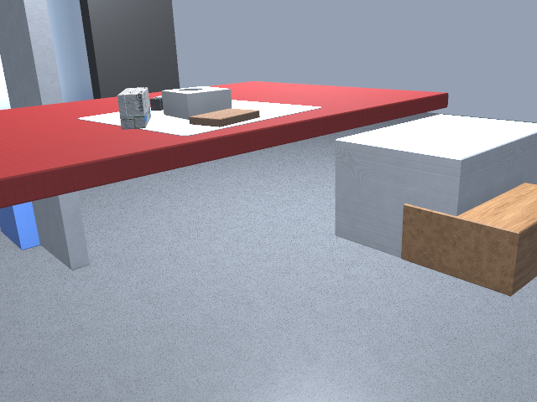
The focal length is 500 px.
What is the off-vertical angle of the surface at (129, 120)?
About 0°.
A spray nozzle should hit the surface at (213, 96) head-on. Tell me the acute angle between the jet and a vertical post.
About 90°.
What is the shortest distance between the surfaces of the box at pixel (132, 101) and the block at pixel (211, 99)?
About 1.1 inches.
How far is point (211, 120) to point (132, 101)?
About 4.4 inches.
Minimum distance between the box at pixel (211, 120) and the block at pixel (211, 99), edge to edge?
About 0.5 inches.
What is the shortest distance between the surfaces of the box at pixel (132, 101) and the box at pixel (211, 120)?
About 2.4 inches.
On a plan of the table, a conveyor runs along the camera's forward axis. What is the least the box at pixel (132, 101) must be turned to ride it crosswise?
About 82°.
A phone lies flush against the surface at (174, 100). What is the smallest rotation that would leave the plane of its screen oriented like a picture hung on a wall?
About 0°.
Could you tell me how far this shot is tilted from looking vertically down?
About 72°.
